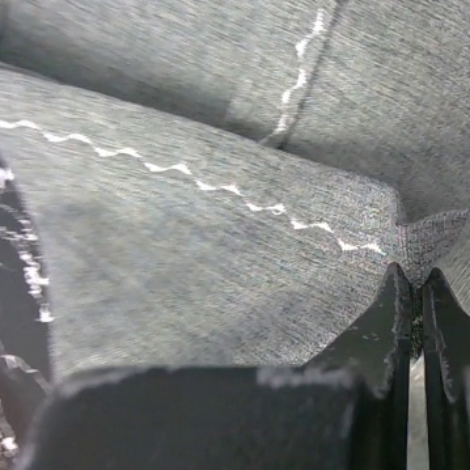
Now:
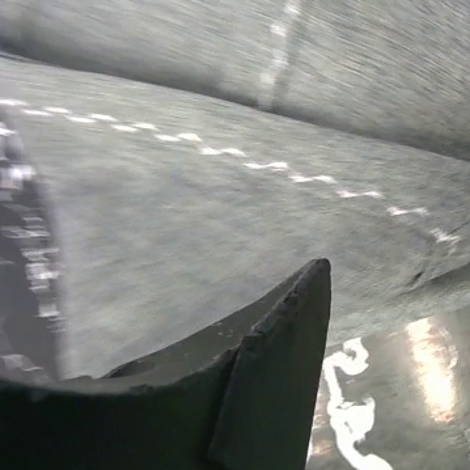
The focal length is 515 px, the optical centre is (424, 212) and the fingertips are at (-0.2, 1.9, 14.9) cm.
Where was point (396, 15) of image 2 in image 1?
[441, 39]
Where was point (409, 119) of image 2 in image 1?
[448, 160]
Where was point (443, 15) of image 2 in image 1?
out of view
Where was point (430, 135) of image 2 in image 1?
out of view
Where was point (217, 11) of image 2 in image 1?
[229, 13]
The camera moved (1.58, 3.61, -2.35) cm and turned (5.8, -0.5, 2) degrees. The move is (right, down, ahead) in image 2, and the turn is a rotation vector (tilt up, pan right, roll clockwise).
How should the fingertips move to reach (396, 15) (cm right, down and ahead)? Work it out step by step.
In image 1: (441, 39)
Lens distortion: small
Without the rotation = (441, 39) rotated by (-5.8, 0.5, -2) degrees = (440, 95)
Disparity in y = 95 − 15 = 80 px
Pixels from centre = 95 − 212 = -117 px
Depth = (focal length × move down − pixels from centre × move ahead) / disparity = (515 × 3.61 − (-117) × (-2.35)) / 80 = (1859.15 − 274.95) / 80 = 1584.2 / 80 = 19.8 cm
Right of the camera = (x − centre x) × depth / focal length = (396 − 424) × 19.8 / 515 = -1.1 cm
Down from the camera = (y − centre y) × depth / focal length = (15 − 212) × 19.8 / 515 = -7.6 cm
Offset = (right, down, depth) − fingertips = (-1.1, -7.6, 19.8) − (-0.2, 1.9, 14.9) = (-0.9, -9.5, 4.9) cm
Between the fingers? no
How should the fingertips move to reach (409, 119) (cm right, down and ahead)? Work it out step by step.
In image 1: (448, 160)
Lens distortion: small
Without the rotation = (448, 160) rotated by (-5.8, 0.5, -2) degrees = (451, 211)
Disparity in y = 211 − 119 = 92 px
Pixels from centre = 211 − 212 = -1 px
Depth = (focal length × move down − pixels from centre × move ahead) / disparity = (515 × 3.61 − (-1) × (-2.35)) / 92 = (1859.15 − 2.35) / 92 = 1856.8 / 92 = 20.2 cm
Right of the camera = (x − centre x) × depth / focal length = (409 − 424) × 20.2 / 515 = -0.6 cm
Down from the camera = (y − centre y) × depth / focal length = (119 − 212) × 20.2 / 515 = -3.6 cm
Offset = (right, down, depth) − fingertips = (-0.6, -3.6, 20.2) − (-0.2, 1.9, 14.9) = (-0.4, -5.5, 5.3) cm
Between the fingers? no
